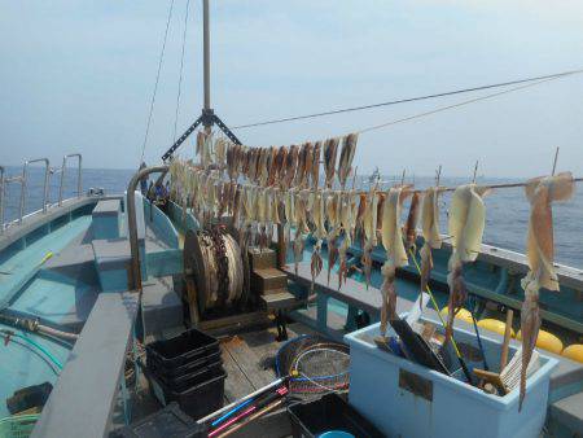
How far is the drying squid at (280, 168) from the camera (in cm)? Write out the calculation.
Endpoints: (281, 146), (277, 185)
Real span ~ 39.2 cm
Span in pixels = sqrt((281 - 277)**2 + (185 - 146)**2) = 39 px
Focal length ~ 400 px
Distance = focal length * real span / span in pixels = 400 * 39.2 / 39 = 402.1 cm
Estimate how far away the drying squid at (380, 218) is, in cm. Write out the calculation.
Endpoints: (382, 192), (378, 243)
Real span ~ 35.8 cm
Span in pixels = sqrt((382 - 378)**2 + (243 - 192)**2) = 51 px
Distance = focal length * real span / span in pixels = 400 * 35.8 / 51 = 280.8 cm
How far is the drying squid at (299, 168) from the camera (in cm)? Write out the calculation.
Endpoints: (305, 144), (299, 187)
Real span ~ 39.8 cm
Span in pixels = sqrt((305 - 299)**2 + (187 - 144)**2) = 43 px
Distance = focal length * real span / span in pixels = 400 * 39.8 / 43 = 370.2 cm
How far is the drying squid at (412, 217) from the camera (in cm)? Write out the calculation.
Endpoints: (414, 191), (409, 249)
Real span ~ 39.0 cm
Span in pixels = sqrt((414 - 409)**2 + (249 - 191)**2) = 58 px
Distance = focal length * real span / span in pixels = 400 * 39.0 / 58 = 269.0 cm
